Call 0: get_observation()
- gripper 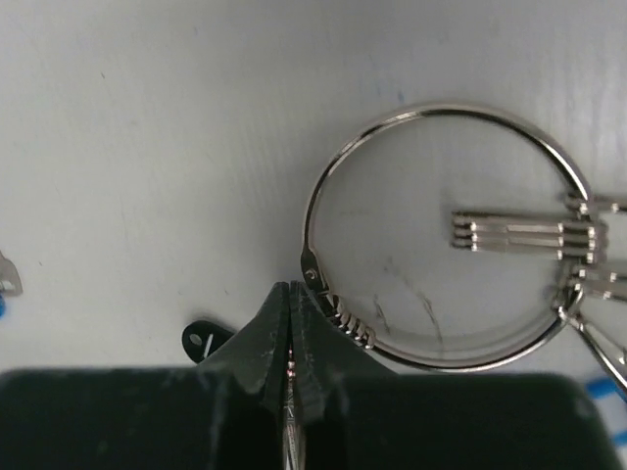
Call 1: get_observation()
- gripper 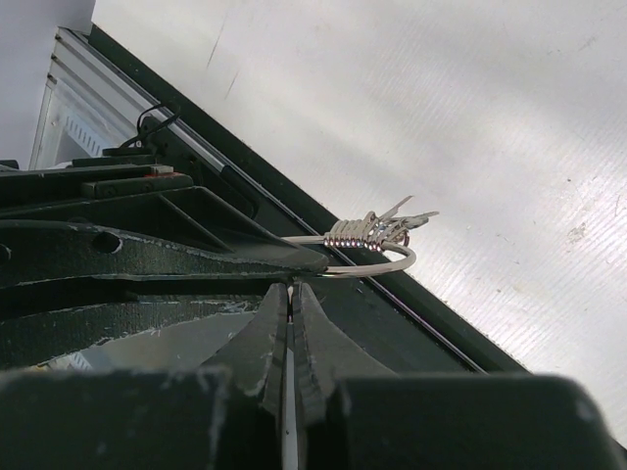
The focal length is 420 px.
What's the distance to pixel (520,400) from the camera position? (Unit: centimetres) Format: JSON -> {"estimate_cm": 3.2}
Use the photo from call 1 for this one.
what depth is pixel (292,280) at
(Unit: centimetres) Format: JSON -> {"estimate_cm": 16.7}
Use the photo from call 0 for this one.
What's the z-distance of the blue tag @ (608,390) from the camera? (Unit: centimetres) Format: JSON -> {"estimate_cm": 12.8}
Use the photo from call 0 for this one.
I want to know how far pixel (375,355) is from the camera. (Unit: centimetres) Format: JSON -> {"estimate_cm": 14.9}
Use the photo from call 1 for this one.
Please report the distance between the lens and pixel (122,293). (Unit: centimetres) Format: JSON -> {"estimate_cm": 15.6}
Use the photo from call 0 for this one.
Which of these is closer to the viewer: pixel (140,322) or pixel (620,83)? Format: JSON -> {"estimate": "pixel (620,83)"}
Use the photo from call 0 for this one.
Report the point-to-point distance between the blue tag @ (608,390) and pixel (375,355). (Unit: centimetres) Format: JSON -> {"estimate_cm": 6.9}
